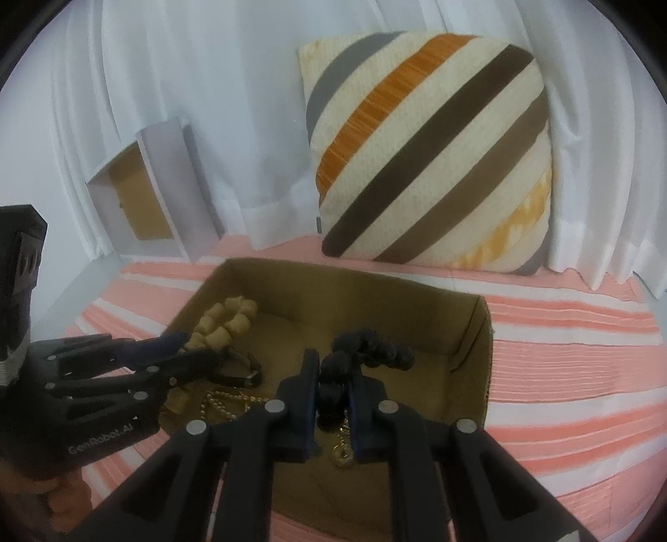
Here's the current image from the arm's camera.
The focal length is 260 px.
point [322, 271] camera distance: 24 cm.
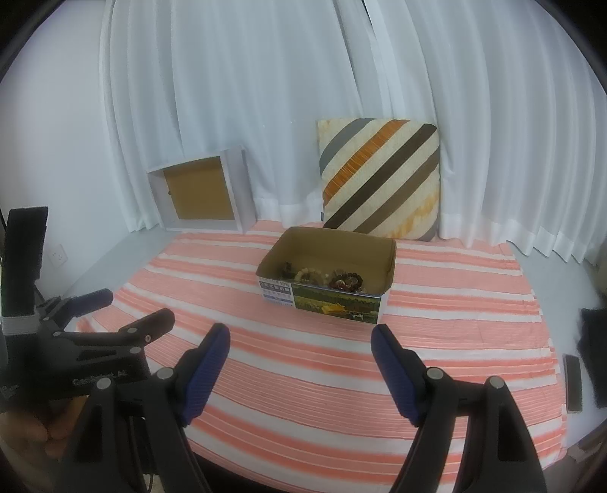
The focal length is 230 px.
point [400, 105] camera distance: 55 cm.
